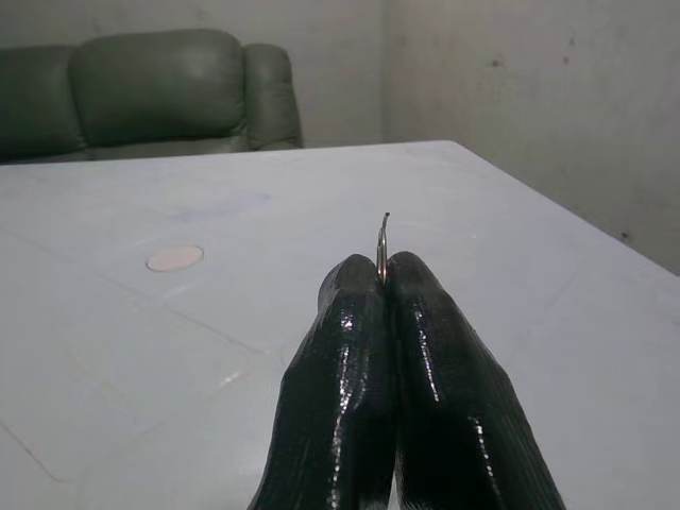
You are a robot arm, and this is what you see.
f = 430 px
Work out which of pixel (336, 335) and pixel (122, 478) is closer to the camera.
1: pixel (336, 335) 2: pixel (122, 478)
1
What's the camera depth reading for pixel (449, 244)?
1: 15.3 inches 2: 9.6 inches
1
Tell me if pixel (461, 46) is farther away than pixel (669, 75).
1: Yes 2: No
1
